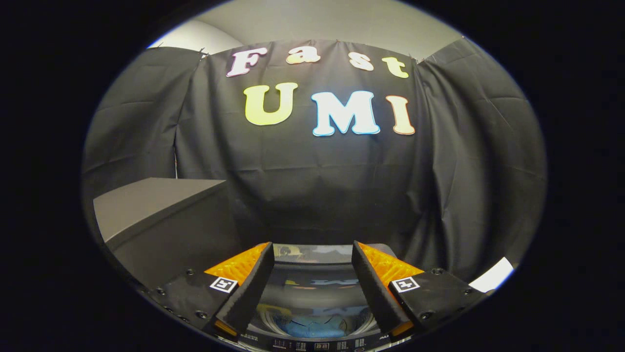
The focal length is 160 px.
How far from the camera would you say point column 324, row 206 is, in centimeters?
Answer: It's 83.7 centimetres away.
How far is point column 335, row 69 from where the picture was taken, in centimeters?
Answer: It's about 73.8 centimetres away.
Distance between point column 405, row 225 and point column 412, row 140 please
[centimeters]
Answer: Estimated: 61.5 centimetres.
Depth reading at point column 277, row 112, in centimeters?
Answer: Close to 78.0 centimetres.
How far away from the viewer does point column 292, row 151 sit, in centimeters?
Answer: 80.4 centimetres or so.
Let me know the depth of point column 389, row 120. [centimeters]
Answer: Roughly 77.7 centimetres.
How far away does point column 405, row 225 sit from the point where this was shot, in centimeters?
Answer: I'd say 89.6 centimetres.
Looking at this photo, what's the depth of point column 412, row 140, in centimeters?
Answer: Estimated at 79.5 centimetres.
